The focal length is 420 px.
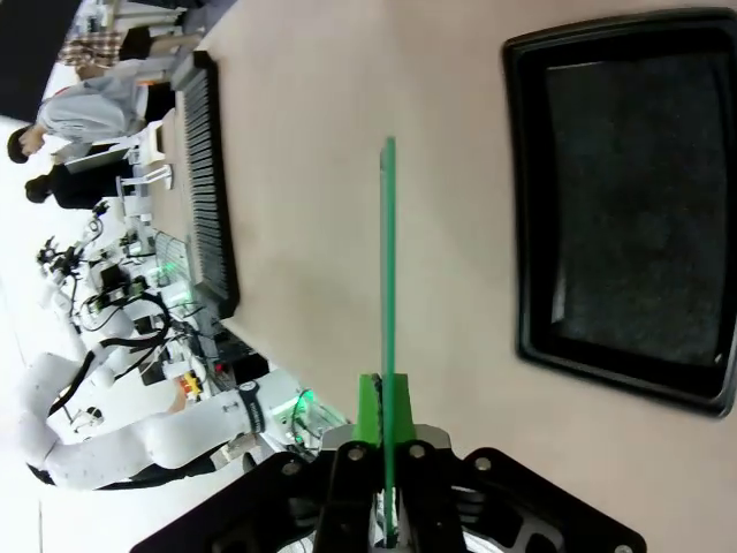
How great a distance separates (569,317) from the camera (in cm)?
22.7

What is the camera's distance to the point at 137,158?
2222 millimetres

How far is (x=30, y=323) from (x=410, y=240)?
525.0 centimetres

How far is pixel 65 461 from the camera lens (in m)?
0.65

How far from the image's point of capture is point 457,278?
31.6 cm

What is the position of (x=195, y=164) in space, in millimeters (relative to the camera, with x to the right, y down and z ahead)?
(-343, -237, 743)

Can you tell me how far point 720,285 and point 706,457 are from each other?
111 millimetres

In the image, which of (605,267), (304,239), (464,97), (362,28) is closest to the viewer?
(605,267)

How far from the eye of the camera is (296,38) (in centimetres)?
41.4

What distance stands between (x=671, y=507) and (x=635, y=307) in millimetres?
147

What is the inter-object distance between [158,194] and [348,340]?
205.5 centimetres

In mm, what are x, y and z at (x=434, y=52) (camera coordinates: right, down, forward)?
(49, -175, 276)

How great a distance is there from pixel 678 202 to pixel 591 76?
0.08 m

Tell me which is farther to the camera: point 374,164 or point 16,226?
point 16,226

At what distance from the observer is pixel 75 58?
7.881 feet

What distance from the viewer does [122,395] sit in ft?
13.83

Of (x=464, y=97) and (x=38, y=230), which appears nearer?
(x=464, y=97)

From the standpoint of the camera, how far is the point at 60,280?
58.30 inches

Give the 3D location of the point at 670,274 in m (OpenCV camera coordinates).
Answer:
(0.151, -0.005, 0.171)

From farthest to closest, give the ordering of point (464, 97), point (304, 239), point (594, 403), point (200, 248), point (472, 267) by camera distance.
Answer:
1. point (200, 248)
2. point (304, 239)
3. point (472, 267)
4. point (464, 97)
5. point (594, 403)

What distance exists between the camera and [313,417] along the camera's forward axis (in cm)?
95.4

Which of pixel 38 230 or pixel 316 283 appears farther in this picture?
pixel 38 230

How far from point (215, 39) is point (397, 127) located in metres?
0.51
